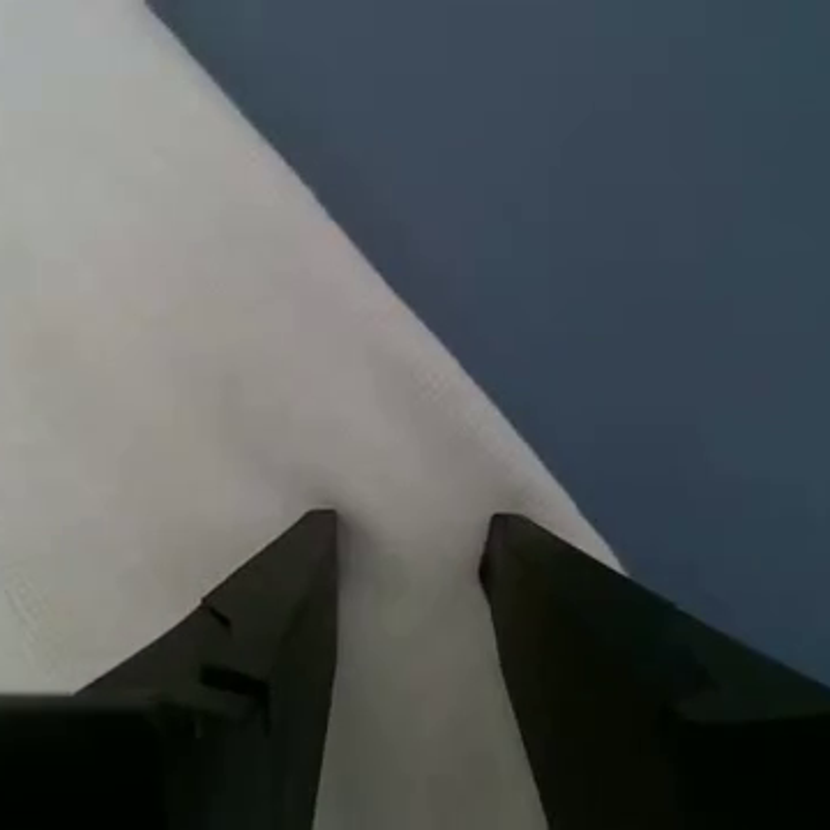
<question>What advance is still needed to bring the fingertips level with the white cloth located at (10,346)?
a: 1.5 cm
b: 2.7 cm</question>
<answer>a: 1.5 cm</answer>
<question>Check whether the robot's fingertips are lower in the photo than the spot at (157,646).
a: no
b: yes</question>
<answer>a: no</answer>
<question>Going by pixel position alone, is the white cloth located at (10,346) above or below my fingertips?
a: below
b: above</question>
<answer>b: above</answer>
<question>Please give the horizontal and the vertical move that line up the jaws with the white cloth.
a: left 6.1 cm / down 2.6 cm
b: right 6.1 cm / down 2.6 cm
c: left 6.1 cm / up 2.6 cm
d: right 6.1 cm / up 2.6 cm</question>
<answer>c: left 6.1 cm / up 2.6 cm</answer>
